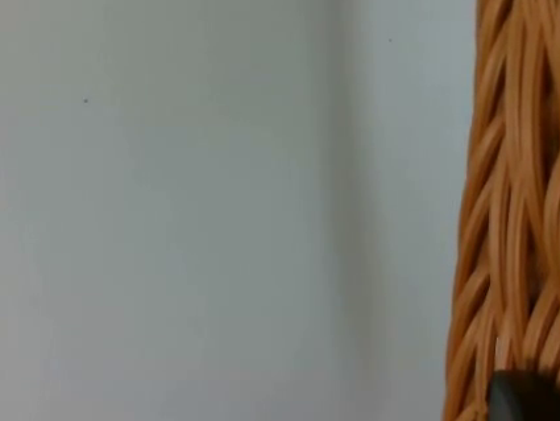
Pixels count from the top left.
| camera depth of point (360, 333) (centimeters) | 37 |
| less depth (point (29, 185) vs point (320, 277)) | point (29, 185) |
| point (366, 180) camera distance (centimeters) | 36 |
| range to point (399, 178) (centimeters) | 37 |
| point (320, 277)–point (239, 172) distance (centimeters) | 6 |
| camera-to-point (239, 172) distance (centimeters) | 33 |
